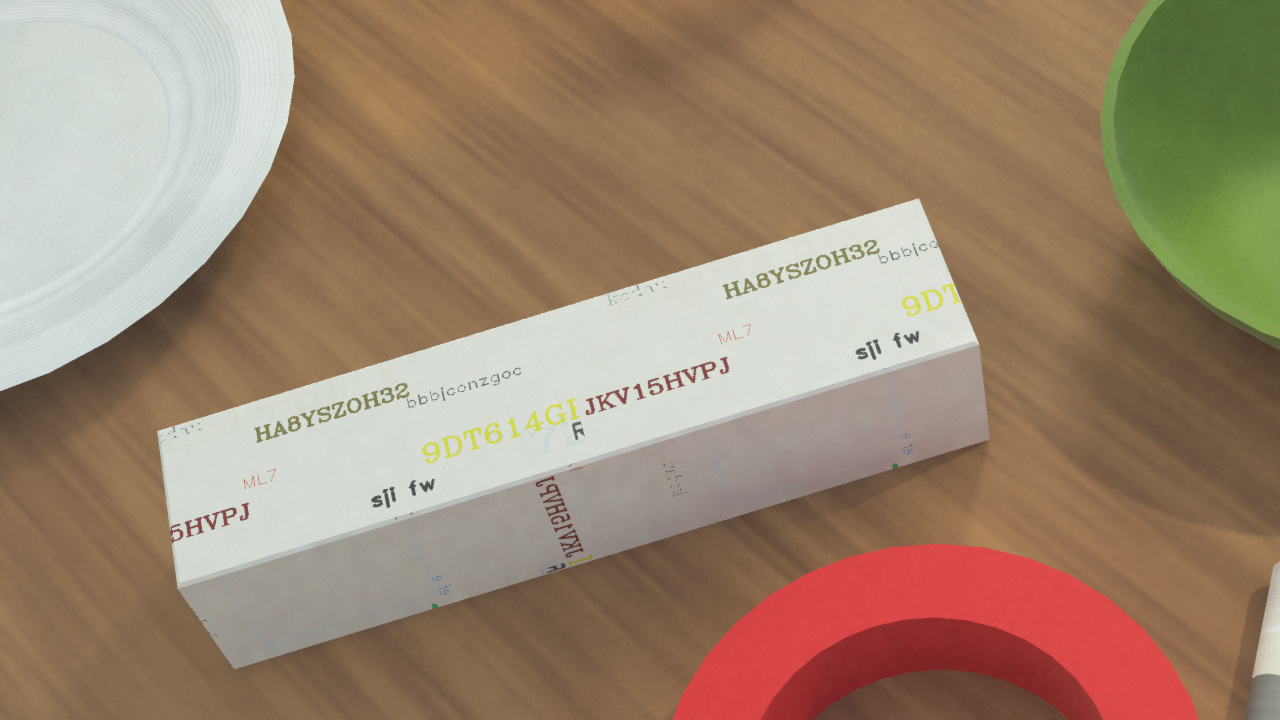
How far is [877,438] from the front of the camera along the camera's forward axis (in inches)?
20.73

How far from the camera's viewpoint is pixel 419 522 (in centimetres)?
51.0

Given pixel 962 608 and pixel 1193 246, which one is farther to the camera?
pixel 1193 246

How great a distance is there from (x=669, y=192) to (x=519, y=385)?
3.87 inches

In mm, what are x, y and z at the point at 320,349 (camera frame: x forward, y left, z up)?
(591, 82, 3)

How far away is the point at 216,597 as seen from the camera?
51.5cm

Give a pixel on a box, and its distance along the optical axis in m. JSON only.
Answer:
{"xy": [572, 435], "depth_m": 0.512}

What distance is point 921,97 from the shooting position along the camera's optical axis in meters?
0.603

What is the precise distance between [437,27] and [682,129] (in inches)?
3.36

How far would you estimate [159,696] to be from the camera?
540 millimetres

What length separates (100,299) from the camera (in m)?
0.598

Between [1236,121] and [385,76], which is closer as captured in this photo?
[1236,121]

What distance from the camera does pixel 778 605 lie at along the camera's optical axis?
0.496 metres

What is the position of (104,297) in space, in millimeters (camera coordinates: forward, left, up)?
(598, 139, 16)

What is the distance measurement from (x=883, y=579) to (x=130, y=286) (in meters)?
0.222

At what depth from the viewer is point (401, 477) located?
514 millimetres

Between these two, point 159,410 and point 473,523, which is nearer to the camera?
point 473,523

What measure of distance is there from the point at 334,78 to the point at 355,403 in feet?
0.490
